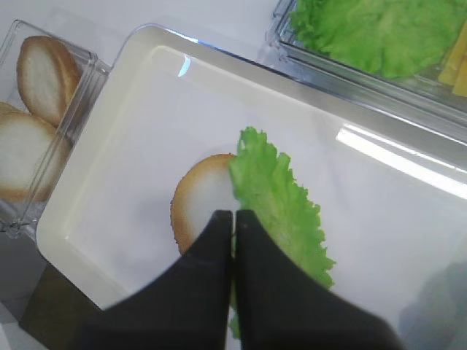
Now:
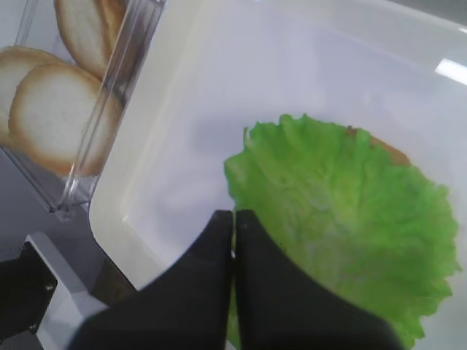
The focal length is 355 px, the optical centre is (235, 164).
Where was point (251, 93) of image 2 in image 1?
[170, 137]
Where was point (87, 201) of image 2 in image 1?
[36, 221]
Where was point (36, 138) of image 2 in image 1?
out of view
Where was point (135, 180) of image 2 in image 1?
[77, 205]
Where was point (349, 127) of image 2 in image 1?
[230, 156]
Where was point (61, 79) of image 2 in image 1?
[21, 125]
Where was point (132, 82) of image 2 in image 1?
[79, 129]
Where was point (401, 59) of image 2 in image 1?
[259, 117]
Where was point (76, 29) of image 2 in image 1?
[35, 88]
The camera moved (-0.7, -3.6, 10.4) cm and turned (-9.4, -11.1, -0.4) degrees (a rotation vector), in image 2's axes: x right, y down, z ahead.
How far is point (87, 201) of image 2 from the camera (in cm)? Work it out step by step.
Match in image 1: (36, 221)
Lens distortion: small
With the camera's turn undone = (36, 221) rotated by (9.4, 11.1, 0.4) degrees = (120, 159)
Shift in y = 159 - 201 = -42 px
Pixels from centre = 159 - 164 = -5 px
Depth = (focal length · move down - pixels from centre · move ahead) / shift = (355 · (-3.6) - (-5) · 10.4) / (-42) = (-1278 - (-52)) / (-42) = -1226 / (-42) = 29.2 cm
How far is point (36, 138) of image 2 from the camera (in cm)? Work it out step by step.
Match in image 1: out of view, so can't triangulate
Estimated depth ≈ 29.2 cm
